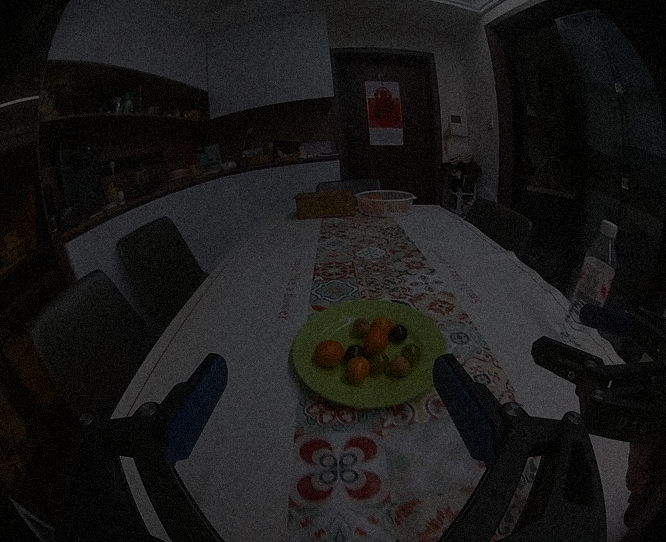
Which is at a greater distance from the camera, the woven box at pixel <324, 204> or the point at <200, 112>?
point at <200, 112>

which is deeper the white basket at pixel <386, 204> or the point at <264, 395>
white basket at pixel <386, 204>

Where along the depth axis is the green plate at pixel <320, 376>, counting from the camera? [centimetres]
31.0

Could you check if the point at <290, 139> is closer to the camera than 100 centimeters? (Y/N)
N.

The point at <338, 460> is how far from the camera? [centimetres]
21.9

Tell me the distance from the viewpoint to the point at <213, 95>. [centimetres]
147.3

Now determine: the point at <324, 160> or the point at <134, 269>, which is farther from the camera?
point at <324, 160>

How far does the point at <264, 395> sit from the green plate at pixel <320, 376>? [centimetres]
7.9

